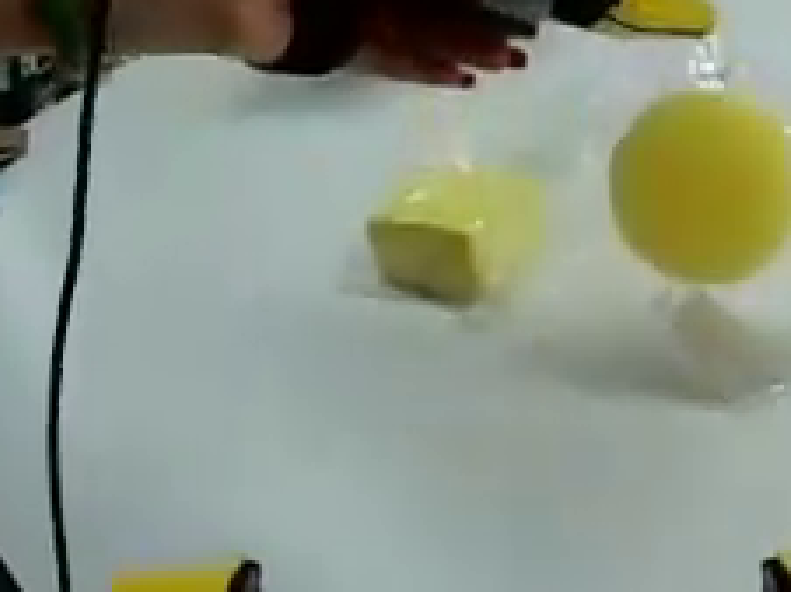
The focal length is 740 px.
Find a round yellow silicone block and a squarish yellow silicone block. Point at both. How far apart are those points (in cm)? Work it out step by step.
Round yellow silicone block: pixel (708, 159), depth ≈ 27.9 cm
Squarish yellow silicone block: pixel (460, 229), depth ≈ 38.5 cm
Gap in the image plane ≈ 10.6 cm
Depth gap = 38.5 - 27.9 = 10.6 cm
Total distance = sqrt(gap in the image plane^2 + depth gap^2) = sqrt(10.6^2 + 10.6^2) = 15.0 cm
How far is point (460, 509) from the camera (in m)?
0.275
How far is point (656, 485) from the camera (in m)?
0.260
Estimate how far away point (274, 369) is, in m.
0.387
